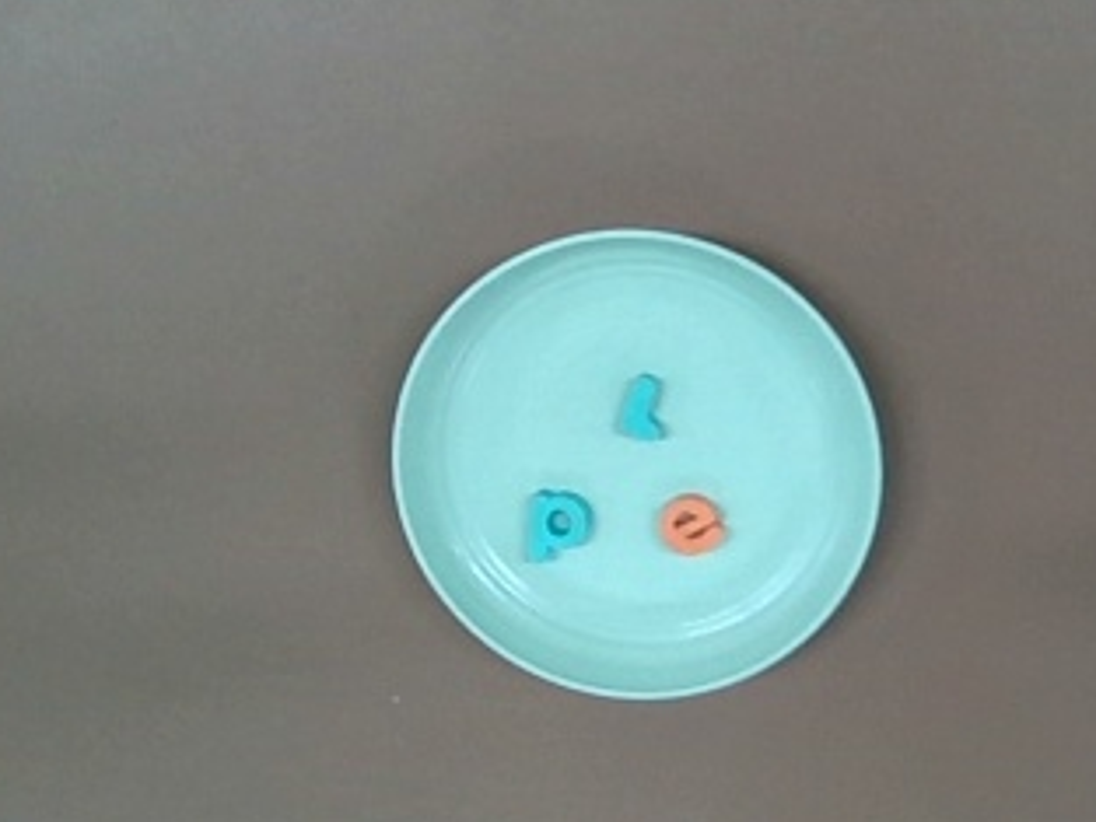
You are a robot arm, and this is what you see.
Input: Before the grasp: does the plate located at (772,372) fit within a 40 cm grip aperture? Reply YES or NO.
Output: YES.
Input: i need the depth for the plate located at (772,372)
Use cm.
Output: About 55.4 cm.
